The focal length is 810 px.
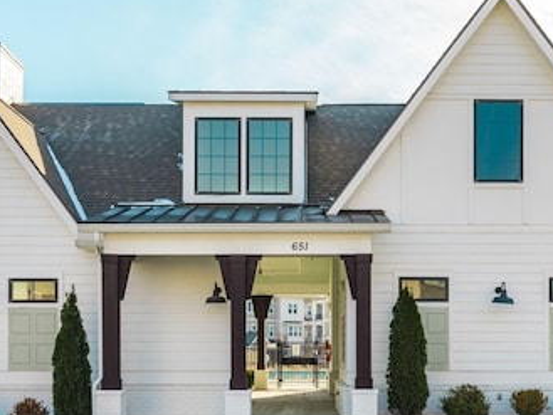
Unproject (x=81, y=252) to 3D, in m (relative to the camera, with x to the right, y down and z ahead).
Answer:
(-3.79, 0.89, 16.05)

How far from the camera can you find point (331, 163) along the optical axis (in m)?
18.1

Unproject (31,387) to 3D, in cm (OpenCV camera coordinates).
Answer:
(-470, 346, 1576)

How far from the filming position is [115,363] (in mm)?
14747

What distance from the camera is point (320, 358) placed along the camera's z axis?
2957 cm

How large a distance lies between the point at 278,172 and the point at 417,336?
4.65 metres

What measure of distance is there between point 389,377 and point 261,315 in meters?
7.50

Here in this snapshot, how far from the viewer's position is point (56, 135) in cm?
1929

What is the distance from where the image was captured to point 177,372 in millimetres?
16025

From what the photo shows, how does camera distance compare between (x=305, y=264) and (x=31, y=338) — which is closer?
(x=31, y=338)

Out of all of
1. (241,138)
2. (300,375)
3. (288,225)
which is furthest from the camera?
(300,375)

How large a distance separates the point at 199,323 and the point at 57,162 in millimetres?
5065

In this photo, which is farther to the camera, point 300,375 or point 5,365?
point 300,375

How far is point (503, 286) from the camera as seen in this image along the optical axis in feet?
50.4

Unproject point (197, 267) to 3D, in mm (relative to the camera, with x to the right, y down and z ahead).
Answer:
(-1577, 1219, 16331)

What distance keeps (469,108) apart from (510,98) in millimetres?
815

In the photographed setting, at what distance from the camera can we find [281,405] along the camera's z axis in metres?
17.5

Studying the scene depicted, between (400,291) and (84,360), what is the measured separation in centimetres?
596

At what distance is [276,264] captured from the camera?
18662mm

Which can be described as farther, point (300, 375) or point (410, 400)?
point (300, 375)

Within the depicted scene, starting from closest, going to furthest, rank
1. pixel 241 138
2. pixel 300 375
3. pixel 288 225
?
1. pixel 288 225
2. pixel 241 138
3. pixel 300 375

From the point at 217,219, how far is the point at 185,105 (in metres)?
3.30

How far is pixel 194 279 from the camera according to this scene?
16310 millimetres
